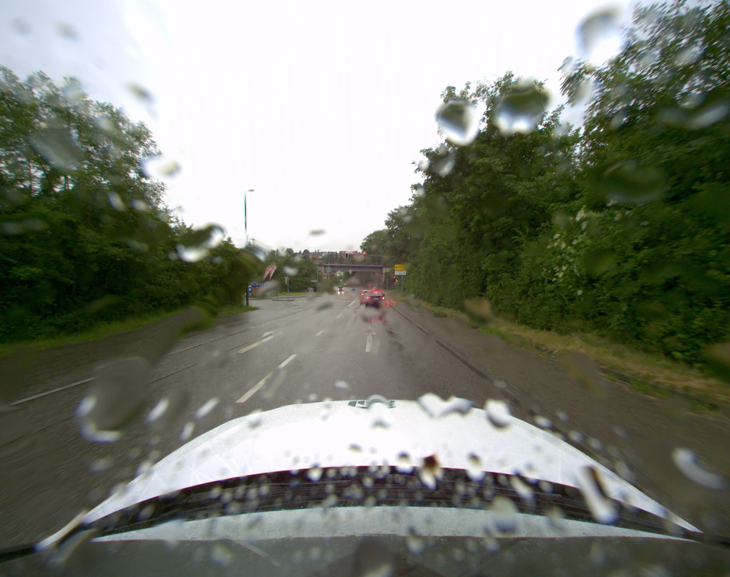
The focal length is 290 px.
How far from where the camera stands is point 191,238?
18587mm

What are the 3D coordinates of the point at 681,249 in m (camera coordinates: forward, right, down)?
(4.77, 5.29, -0.65)

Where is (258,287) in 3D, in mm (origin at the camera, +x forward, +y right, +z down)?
(53254, -19719, -56)

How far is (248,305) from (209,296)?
3338 mm

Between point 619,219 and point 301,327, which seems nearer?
point 619,219

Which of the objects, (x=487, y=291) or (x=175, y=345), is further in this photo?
(x=487, y=291)

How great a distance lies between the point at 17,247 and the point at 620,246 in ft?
51.8

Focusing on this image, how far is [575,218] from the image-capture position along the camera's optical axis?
7.43 metres

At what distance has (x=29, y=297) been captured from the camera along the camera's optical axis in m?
9.29

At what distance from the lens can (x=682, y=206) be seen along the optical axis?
5108 mm

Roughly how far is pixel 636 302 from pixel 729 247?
1750mm

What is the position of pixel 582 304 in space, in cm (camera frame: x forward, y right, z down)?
(701, 535, 40)

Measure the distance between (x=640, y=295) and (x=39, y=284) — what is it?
16564 mm

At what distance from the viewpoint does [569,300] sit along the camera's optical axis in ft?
25.9

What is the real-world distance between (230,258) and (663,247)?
21.4 meters

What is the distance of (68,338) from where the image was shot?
9348 mm

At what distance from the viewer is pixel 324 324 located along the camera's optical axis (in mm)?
13236

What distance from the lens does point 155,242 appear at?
14637mm

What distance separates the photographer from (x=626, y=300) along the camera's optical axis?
5990 mm

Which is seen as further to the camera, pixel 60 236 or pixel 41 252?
pixel 60 236

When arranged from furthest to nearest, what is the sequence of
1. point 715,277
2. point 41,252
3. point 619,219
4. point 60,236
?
1. point 60,236
2. point 41,252
3. point 619,219
4. point 715,277

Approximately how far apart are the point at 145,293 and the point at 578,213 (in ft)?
56.5

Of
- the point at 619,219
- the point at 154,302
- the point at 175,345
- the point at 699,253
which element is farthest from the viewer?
the point at 154,302
